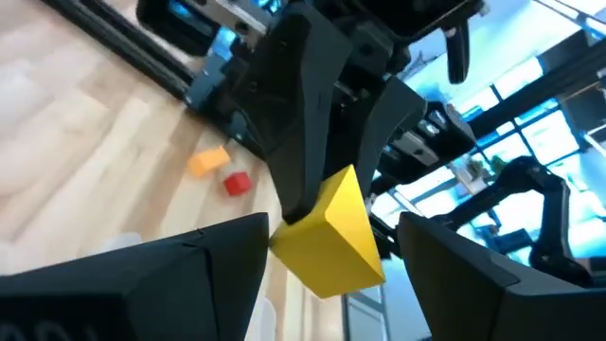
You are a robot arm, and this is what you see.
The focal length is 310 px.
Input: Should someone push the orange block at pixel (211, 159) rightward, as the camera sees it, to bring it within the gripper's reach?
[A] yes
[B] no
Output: A
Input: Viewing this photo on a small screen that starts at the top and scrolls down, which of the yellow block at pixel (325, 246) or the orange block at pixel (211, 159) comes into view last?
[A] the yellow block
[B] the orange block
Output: A
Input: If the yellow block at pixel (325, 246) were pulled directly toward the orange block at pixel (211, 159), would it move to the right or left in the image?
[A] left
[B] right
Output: A
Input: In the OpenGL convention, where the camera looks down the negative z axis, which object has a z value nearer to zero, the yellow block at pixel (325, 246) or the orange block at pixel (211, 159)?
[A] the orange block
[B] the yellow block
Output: B
